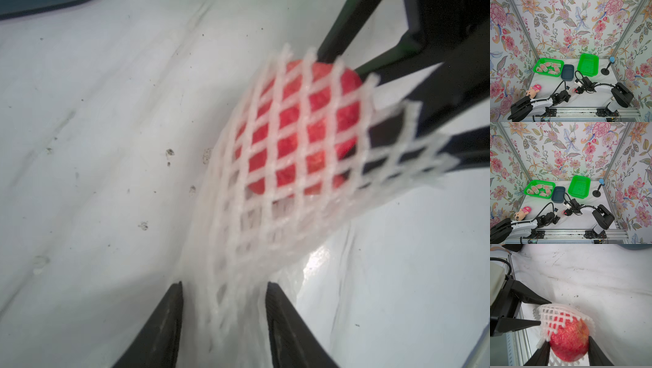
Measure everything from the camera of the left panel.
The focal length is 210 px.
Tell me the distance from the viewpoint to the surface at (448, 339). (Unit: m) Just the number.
0.140

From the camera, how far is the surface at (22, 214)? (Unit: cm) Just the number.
8.5

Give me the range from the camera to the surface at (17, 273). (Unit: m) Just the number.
0.081

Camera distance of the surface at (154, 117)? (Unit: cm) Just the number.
11.2

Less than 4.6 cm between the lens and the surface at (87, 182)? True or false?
false

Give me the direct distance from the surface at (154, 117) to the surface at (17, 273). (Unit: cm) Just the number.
9.1

